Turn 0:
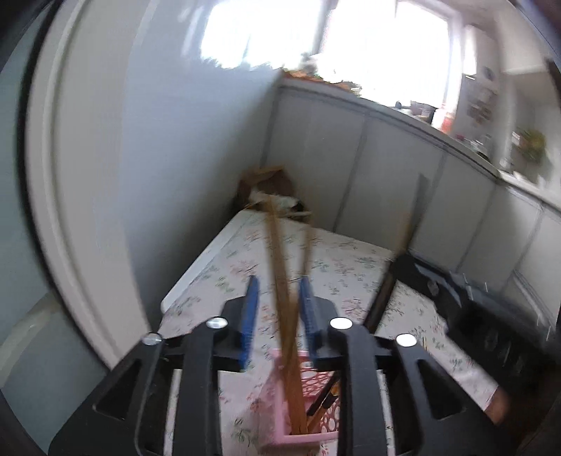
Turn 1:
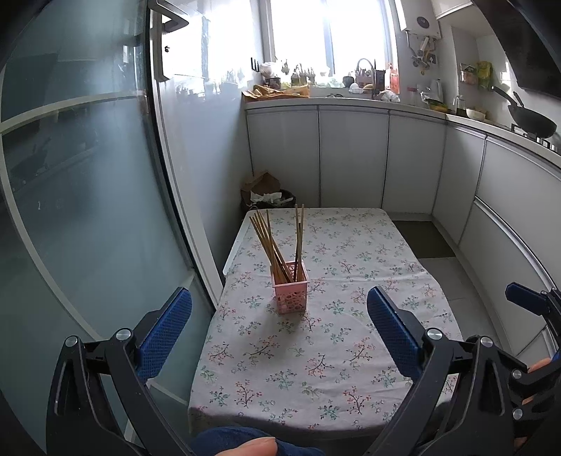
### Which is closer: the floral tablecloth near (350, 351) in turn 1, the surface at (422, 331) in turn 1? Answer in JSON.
{"answer": "surface at (422, 331) in turn 1"}

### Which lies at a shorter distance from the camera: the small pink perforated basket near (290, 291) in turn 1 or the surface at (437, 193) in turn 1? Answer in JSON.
{"answer": "small pink perforated basket near (290, 291) in turn 1"}

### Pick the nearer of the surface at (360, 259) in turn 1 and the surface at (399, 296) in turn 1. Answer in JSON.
{"answer": "surface at (399, 296) in turn 1"}

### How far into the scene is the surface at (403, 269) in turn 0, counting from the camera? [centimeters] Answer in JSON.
{"answer_cm": 11.2}

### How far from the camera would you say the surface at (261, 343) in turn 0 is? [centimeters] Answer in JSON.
{"answer_cm": 25.5}

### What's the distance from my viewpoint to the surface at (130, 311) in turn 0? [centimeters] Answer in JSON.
{"answer_cm": 17.0}

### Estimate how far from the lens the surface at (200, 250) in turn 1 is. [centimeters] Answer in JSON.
{"answer_cm": 45.7}

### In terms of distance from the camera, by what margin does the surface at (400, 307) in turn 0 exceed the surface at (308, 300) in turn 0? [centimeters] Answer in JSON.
{"answer_cm": 27.7}

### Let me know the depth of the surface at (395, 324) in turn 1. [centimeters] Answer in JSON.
{"answer_cm": 7.7}

